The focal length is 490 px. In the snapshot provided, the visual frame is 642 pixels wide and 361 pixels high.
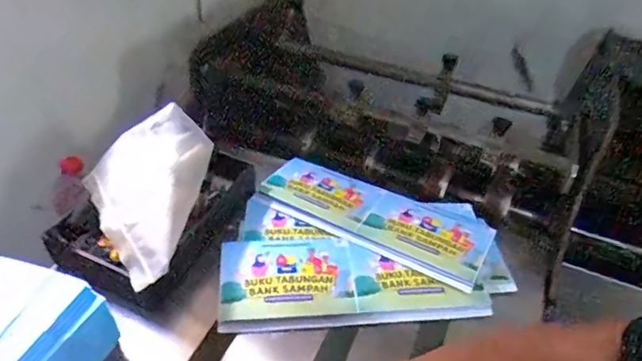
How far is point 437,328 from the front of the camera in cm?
54.3

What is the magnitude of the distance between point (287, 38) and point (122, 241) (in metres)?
0.360

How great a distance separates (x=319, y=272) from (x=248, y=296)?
8.6 cm

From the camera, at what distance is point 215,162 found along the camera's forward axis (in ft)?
2.272

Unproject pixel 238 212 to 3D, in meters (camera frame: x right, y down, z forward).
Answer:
(-0.109, 0.043, 0.652)

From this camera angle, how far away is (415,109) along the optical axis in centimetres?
68.7

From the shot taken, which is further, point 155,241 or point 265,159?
point 265,159

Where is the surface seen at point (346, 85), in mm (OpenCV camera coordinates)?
(37, -136, 696)

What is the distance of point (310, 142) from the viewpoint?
30.60 inches

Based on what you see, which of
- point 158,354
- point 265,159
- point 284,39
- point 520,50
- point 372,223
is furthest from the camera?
point 265,159

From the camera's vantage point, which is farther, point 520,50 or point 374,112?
point 374,112

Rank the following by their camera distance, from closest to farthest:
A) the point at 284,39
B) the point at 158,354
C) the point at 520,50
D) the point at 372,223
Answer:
the point at 520,50 < the point at 158,354 < the point at 372,223 < the point at 284,39

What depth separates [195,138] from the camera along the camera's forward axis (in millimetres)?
614

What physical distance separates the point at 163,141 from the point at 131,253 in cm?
14.5

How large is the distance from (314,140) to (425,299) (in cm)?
32.1

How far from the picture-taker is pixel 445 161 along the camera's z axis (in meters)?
0.717

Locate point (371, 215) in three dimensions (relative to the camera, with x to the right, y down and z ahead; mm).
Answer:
(66, 46, 640)

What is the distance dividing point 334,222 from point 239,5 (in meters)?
0.341

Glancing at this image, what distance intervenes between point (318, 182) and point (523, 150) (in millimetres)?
283

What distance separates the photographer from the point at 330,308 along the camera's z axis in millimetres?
549

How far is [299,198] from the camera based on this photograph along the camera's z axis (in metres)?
0.665

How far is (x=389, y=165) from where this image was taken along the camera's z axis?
75.4 centimetres

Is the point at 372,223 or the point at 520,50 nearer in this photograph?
the point at 520,50
